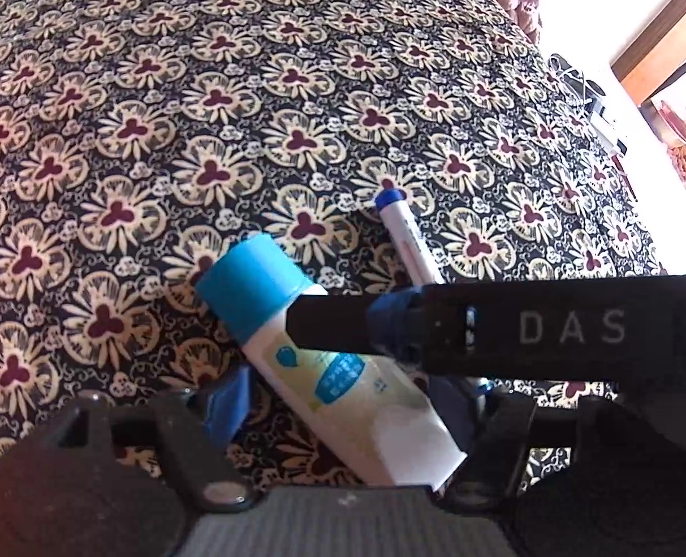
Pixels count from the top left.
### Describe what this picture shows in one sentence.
A black gripper reaches over a white tube with a blue cap and a marker pen lying on a dark cloth with a floral pattern.

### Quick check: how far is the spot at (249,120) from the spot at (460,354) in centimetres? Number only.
17.1

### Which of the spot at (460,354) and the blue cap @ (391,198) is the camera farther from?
blue cap @ (391,198)

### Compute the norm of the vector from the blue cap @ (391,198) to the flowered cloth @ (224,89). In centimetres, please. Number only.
11.0

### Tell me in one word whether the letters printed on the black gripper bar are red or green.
Grey

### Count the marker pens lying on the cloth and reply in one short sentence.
There is one marker pen on the cloth.

